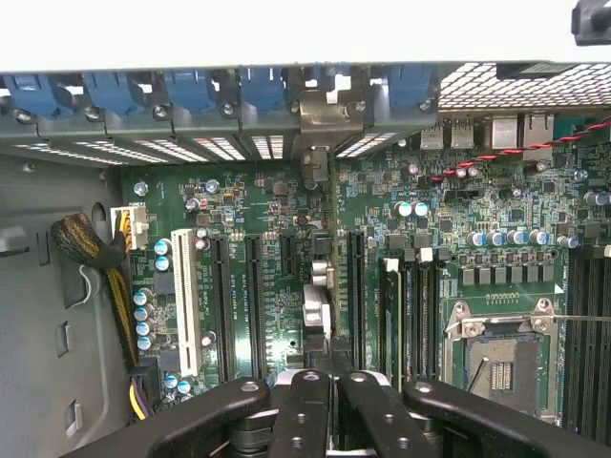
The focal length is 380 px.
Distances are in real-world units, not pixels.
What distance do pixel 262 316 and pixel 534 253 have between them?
17.8 cm

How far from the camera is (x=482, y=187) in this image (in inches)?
9.22

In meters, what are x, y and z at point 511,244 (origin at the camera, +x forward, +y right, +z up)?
(0.239, 0.132, -0.007)

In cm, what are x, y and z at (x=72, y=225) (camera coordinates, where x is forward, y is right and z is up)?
(15.8, -9.9, 0.3)

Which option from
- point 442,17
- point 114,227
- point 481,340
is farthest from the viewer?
point 481,340

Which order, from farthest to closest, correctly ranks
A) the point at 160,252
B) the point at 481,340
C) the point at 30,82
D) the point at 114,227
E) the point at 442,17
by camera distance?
the point at 481,340 → the point at 160,252 → the point at 114,227 → the point at 30,82 → the point at 442,17

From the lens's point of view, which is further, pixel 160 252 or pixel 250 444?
pixel 160 252

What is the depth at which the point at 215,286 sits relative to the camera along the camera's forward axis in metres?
0.230

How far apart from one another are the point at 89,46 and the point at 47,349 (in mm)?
140

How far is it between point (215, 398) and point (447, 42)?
0.098 m

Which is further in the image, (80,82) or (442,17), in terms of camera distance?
(80,82)

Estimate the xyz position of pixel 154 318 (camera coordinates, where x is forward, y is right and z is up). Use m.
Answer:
(0.230, -0.093, -0.052)

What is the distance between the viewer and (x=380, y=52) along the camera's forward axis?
2.99 inches

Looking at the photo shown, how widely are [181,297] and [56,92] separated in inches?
5.47

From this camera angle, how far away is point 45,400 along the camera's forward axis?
0.156 metres

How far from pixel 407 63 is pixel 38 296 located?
0.542 feet

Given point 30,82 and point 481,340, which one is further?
point 481,340

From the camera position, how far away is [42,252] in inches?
6.25

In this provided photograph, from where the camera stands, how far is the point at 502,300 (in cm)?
24.2

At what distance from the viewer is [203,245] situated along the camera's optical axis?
0.720ft

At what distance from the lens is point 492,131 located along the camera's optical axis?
20.4cm

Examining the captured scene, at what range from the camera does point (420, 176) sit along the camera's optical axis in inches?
9.13

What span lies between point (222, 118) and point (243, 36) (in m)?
0.045
